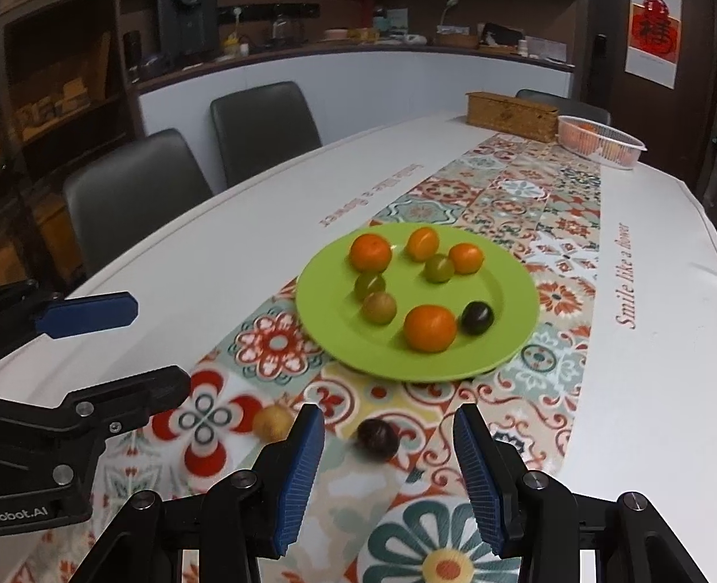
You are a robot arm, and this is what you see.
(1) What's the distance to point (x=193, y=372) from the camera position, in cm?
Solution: ~27.7 cm.
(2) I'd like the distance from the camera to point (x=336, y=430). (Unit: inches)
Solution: ~9.0 in.
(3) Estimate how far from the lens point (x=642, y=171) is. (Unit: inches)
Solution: ~27.7 in.
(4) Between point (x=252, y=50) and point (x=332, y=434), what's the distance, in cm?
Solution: ~170.5 cm.
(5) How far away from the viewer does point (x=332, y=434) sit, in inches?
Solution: ~8.9 in.
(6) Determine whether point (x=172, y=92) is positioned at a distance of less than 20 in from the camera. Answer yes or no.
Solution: No.
